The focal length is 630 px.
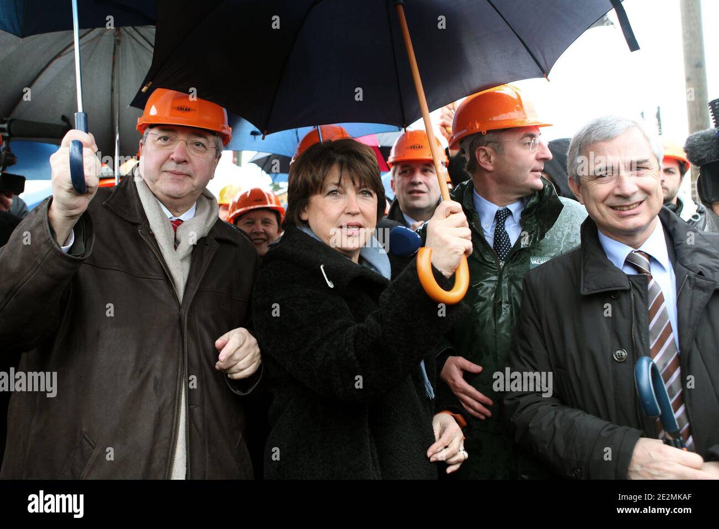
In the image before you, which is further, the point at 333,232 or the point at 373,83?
the point at 373,83

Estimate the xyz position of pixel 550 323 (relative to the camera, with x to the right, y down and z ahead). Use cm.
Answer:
(75, 23, 248)

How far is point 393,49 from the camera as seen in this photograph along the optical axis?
3012 mm

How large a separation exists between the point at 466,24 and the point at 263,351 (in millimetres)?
1770

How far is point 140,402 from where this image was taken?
2410 mm

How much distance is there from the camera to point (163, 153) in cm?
289

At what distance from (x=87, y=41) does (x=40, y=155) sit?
156 centimetres

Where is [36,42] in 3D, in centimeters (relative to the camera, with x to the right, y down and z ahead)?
(-191, -131, 372)

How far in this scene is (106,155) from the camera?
178 inches

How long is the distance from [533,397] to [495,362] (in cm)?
54

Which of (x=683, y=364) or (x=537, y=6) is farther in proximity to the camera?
(x=537, y=6)

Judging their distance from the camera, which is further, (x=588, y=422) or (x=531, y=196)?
(x=531, y=196)

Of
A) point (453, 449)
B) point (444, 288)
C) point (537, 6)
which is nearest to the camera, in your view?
point (444, 288)

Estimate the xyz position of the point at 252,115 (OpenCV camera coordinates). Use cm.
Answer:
(-52, -72, 306)

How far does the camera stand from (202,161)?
296cm

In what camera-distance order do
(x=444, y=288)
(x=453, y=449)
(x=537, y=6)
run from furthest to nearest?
1. (x=537, y=6)
2. (x=453, y=449)
3. (x=444, y=288)

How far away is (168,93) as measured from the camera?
9.77ft

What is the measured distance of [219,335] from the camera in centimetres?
265

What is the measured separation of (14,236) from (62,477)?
35.2 inches

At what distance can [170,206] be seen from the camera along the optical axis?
2883mm

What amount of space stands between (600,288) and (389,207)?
4085 millimetres

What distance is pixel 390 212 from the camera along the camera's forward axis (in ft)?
17.8

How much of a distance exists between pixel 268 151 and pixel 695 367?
13.8ft
